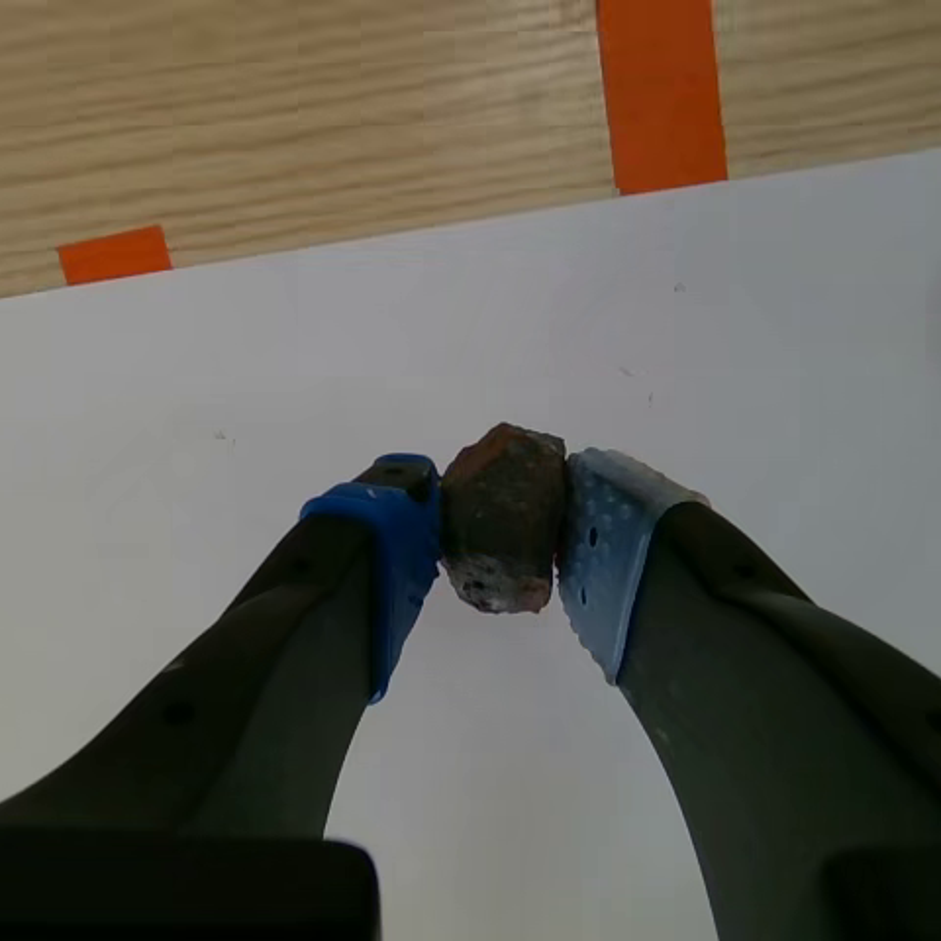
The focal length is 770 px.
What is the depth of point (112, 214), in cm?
13.8
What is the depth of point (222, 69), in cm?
13.4
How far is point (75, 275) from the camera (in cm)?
13.9
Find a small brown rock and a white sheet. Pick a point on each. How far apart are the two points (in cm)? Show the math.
Small brown rock: pixel (502, 502), depth ≈ 13.7 cm
White sheet: pixel (93, 491), depth ≈ 14.4 cm
Difference in the image plane ≈ 7.6 cm
Depth difference = 14.4 - 13.7 = 0.7 cm
Distance = sqrt(difference in the image plane^2 + depth difference^2) = sqrt(7.6^2 + 0.7^2) = 7.6 cm
